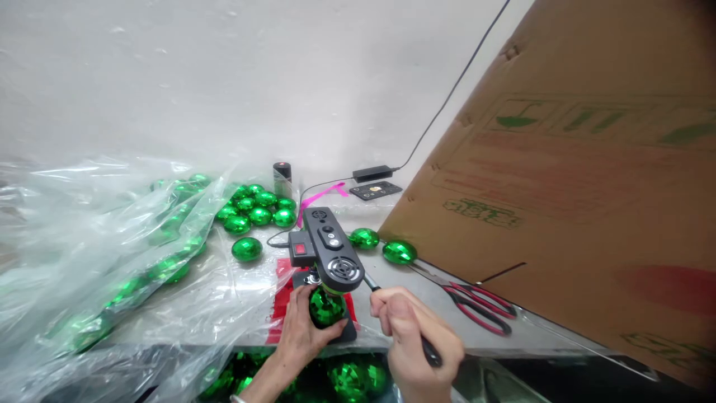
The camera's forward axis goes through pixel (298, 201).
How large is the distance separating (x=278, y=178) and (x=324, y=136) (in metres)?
0.268

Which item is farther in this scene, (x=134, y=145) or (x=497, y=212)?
(x=134, y=145)

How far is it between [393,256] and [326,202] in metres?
0.243

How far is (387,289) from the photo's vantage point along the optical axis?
17.2cm

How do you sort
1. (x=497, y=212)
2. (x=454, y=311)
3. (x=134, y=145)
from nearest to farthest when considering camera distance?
(x=497, y=212)
(x=454, y=311)
(x=134, y=145)

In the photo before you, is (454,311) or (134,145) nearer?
(454,311)

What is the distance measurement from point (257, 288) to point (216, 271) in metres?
0.122

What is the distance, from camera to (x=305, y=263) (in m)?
0.233

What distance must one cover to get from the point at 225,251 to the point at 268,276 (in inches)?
6.16

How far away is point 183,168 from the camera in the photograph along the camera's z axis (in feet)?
2.113

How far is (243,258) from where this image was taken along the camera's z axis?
0.417 metres

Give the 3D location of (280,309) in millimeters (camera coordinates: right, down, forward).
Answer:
(-36, 289, 352)

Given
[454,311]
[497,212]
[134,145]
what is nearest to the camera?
[497,212]

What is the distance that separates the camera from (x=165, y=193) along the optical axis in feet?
1.464

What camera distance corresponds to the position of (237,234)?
0.511 m

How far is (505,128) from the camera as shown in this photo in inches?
9.70

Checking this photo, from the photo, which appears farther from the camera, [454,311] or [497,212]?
[454,311]

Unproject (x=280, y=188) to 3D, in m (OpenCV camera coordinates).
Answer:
(-0.063, -0.059, 0.624)

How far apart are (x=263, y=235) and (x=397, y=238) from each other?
0.377 meters

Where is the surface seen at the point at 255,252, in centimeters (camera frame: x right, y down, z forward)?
(-10.6, 16.6, 43.2)

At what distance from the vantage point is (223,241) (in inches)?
20.17

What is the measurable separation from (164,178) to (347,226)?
0.628m

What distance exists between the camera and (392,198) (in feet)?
1.721
